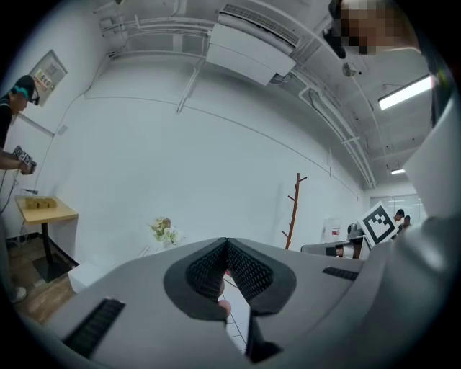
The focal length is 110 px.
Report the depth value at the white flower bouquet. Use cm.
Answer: 49.1
